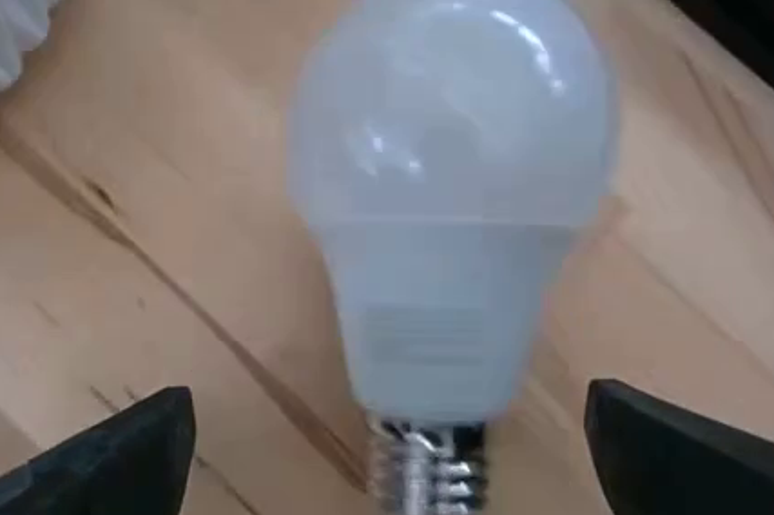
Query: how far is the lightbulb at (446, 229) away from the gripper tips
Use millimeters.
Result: 36
